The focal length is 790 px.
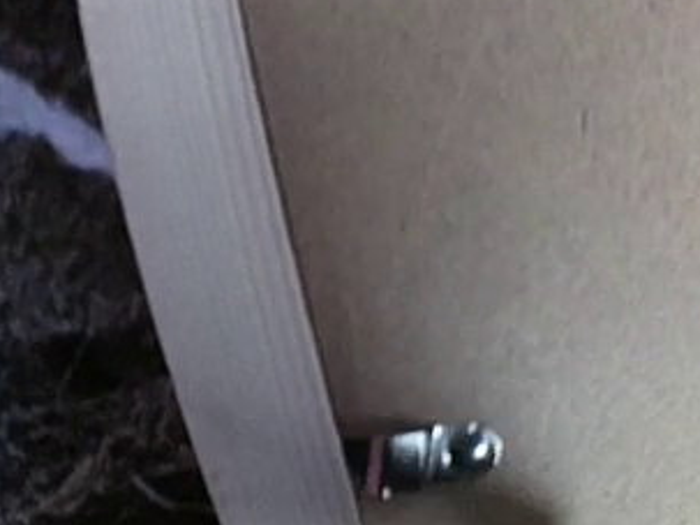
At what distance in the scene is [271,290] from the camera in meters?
0.083

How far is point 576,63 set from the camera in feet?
0.293

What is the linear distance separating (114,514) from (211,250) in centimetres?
4.0

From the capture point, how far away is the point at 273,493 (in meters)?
0.087

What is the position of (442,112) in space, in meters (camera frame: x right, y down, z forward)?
(0.010, -0.017, 0.087)

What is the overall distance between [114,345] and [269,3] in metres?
0.043

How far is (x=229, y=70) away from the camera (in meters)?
0.079

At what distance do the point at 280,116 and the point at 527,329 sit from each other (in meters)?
0.039

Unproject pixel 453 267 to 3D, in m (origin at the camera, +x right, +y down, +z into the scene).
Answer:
(0.012, 0.001, 0.091)

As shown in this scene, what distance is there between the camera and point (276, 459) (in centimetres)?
8.6

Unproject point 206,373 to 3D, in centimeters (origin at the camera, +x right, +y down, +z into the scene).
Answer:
(-1.5, 1.2, 8.3)

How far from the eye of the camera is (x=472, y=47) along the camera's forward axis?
0.283 ft

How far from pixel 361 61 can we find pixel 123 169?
28 millimetres

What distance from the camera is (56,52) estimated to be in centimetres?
8.1

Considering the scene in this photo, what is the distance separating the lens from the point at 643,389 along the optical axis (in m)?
0.101

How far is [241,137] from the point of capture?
0.264ft

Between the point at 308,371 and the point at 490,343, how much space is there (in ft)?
0.076
